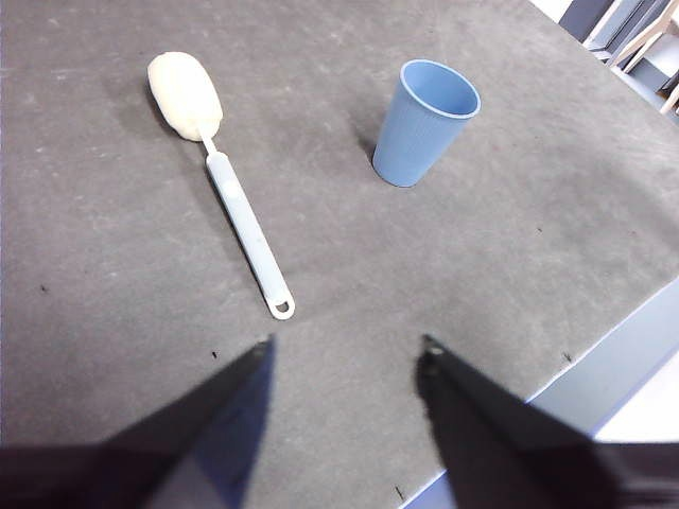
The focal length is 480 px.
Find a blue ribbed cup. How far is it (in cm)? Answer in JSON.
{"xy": [408, 133], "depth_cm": 45.8}
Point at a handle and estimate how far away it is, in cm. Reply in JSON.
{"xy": [262, 262], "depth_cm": 38.2}
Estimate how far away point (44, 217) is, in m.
0.36
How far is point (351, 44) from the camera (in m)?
0.66
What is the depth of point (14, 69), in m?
0.44
